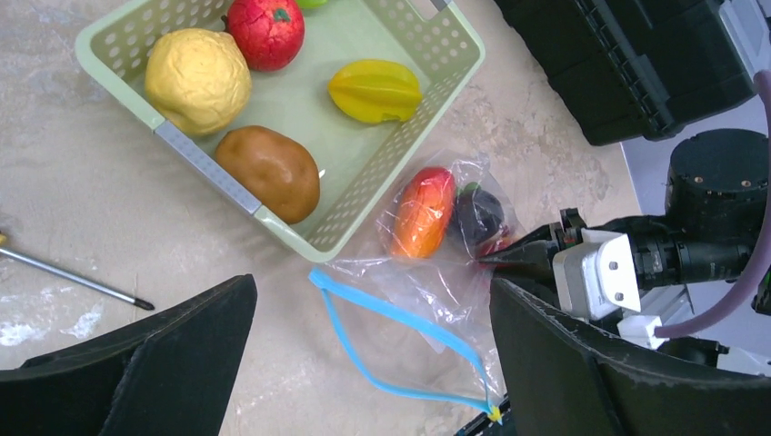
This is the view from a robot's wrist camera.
Suppose the red fruit located at (264, 22) were carried across to the other side of the gripper. Would the gripper then be to the left of it, as the camera sees it?

yes

In an image editor, if I drag the gripper horizontally until it overlaps the red fruit located at (264, 22), which direction, right or left, do I drag?

left

